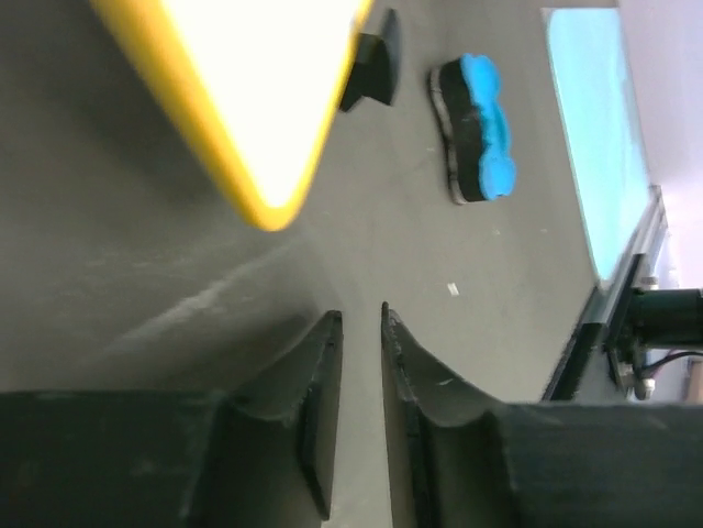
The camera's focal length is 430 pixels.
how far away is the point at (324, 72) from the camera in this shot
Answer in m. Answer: Approximately 0.12m
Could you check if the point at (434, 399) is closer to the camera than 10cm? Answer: Yes
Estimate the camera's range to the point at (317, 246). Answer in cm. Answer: Approximately 16cm
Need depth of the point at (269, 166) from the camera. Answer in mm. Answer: Approximately 97mm
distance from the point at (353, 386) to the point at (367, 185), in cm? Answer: Approximately 8cm
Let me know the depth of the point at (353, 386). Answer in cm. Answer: Approximately 17cm
